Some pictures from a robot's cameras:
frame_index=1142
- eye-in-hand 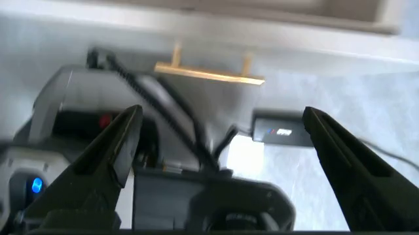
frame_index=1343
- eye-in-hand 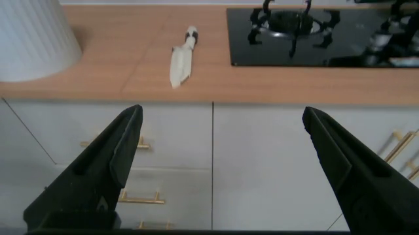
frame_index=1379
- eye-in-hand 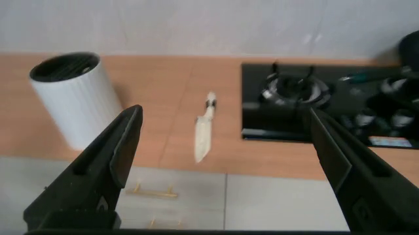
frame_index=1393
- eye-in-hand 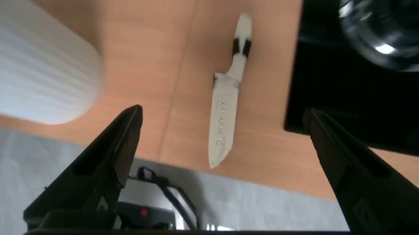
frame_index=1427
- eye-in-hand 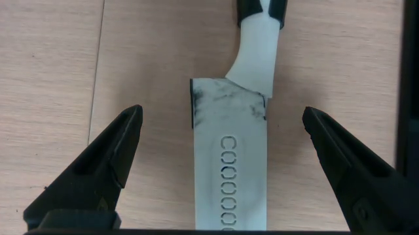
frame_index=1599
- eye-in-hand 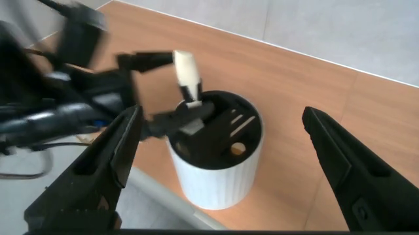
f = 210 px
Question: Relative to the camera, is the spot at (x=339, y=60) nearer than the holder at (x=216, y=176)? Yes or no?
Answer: no

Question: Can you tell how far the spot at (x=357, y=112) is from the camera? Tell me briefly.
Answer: The scene depth at the spot at (x=357, y=112) is 576 mm.

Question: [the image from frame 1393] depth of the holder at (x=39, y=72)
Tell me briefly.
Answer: The scene depth at the holder at (x=39, y=72) is 266 mm.

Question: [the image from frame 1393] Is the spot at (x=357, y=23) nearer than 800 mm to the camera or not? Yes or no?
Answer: yes

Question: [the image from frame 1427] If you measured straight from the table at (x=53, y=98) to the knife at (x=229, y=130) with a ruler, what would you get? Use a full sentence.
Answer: The estimated distance from the knife at (x=229, y=130) to the table at (x=53, y=98) is 125 mm.

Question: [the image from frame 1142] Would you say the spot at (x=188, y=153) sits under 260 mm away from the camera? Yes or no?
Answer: no

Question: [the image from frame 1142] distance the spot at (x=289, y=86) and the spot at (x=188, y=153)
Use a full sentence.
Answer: Going straight from the spot at (x=289, y=86) to the spot at (x=188, y=153) covers 432 mm.

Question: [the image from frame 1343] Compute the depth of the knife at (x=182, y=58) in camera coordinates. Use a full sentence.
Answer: The distance between the lens and the knife at (x=182, y=58) is 418 mm.

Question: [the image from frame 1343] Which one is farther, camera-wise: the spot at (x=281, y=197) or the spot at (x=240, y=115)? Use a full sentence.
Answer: Between the spot at (x=281, y=197) and the spot at (x=240, y=115), the more distant from the lens is the spot at (x=281, y=197).

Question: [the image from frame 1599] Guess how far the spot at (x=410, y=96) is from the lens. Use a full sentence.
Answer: The camera is separated from the spot at (x=410, y=96) by 599 mm.

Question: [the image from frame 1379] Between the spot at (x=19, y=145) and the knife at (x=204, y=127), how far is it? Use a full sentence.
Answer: The distance separating the knife at (x=204, y=127) and the spot at (x=19, y=145) is roughly 495 mm.

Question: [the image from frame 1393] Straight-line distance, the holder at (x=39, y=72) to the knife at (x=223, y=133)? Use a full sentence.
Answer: The estimated distance from the knife at (x=223, y=133) to the holder at (x=39, y=72) is 267 mm.

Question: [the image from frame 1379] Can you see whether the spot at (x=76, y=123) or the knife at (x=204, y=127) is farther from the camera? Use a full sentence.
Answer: Measured from the camera, the farther of the spot at (x=76, y=123) and the knife at (x=204, y=127) is the knife at (x=204, y=127).

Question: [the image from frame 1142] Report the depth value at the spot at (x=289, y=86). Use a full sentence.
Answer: The camera sees the spot at (x=289, y=86) at a depth of 739 mm.

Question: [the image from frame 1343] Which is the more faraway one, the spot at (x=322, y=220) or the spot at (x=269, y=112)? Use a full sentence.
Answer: Between the spot at (x=322, y=220) and the spot at (x=269, y=112), the one lying at greater depth is the spot at (x=322, y=220).

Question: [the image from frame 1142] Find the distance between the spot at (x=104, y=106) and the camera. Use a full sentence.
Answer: The distance from the camera to the spot at (x=104, y=106) is 583 mm.

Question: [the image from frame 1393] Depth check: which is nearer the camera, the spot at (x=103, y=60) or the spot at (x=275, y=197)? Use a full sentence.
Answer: Checking the spot at (x=103, y=60) against the spot at (x=275, y=197), the one with less depth is the spot at (x=103, y=60).

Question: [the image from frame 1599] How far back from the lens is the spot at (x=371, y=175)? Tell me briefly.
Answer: The scene depth at the spot at (x=371, y=175) is 82 mm.

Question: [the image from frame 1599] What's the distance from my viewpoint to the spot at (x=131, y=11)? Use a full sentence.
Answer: The spot at (x=131, y=11) lies at roughly 1024 mm from the camera.

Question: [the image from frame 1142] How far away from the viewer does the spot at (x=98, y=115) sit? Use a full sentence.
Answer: The spot at (x=98, y=115) has a depth from the camera of 589 mm.

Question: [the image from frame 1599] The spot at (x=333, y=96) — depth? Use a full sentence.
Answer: By my estimate, the spot at (x=333, y=96) is 618 mm from the camera.

